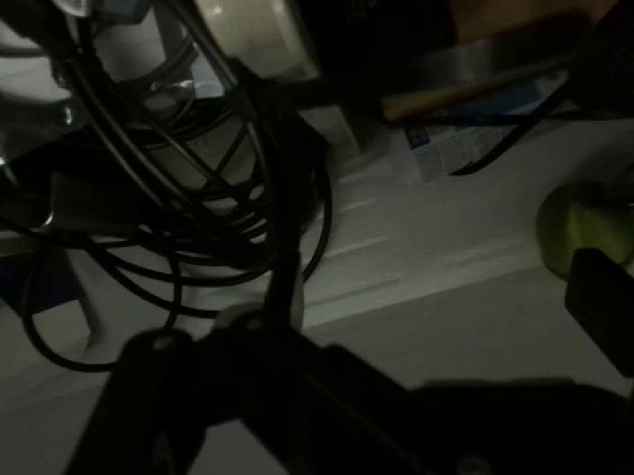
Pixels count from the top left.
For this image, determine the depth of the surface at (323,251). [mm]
320 millimeters.

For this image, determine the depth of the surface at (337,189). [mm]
317 millimeters.

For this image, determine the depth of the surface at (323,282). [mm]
336 millimeters.

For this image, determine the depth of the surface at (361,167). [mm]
312 millimeters.

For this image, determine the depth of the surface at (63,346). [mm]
379 millimeters.

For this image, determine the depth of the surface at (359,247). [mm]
326 millimeters.

